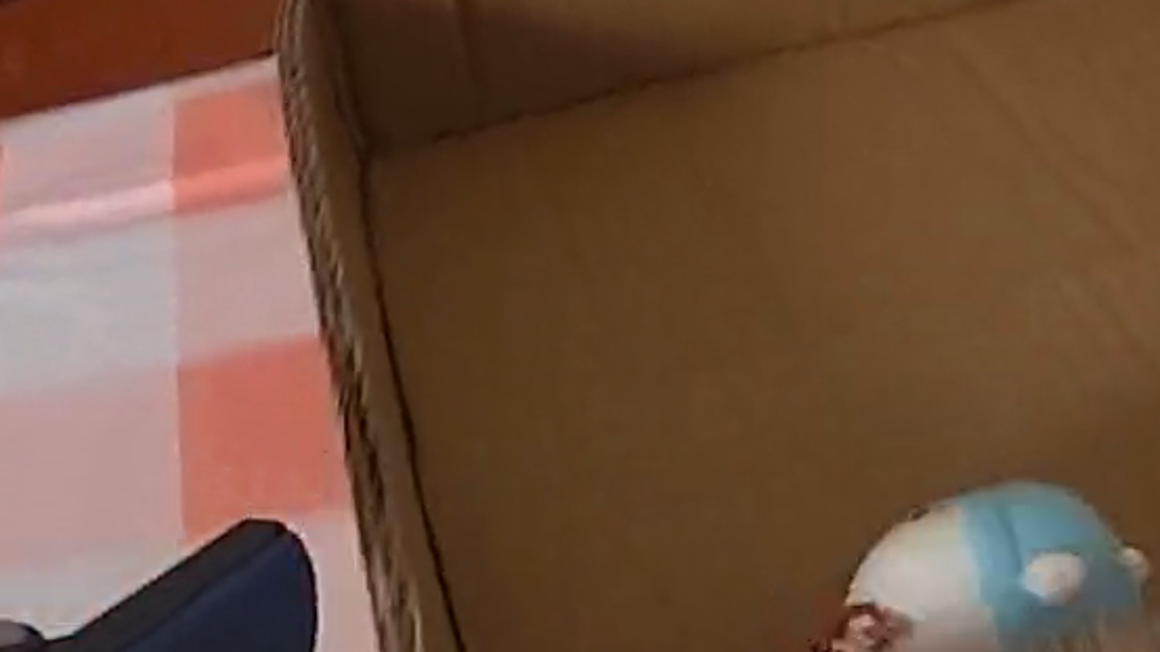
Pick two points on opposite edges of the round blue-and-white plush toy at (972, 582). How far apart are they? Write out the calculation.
Real size ≈ 5.1 cm
Edge pixels: (817, 644), (1110, 528)
Apparent size = √((1110 - 817)² + (644 - 528)²) = 315 px
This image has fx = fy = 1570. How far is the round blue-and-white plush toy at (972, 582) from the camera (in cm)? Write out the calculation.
Distance from the camera = focal length · real size / apparent size = 1570 · 5.1 / 315 = 25.4 cm
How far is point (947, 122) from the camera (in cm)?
40.7
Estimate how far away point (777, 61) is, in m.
0.430
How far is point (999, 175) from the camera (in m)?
0.388
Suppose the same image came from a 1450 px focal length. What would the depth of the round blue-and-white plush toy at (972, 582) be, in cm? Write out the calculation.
Distance from the camera = focal length · real size / apparent size = 1450 · 5.1 / 315 = 23.5 cm
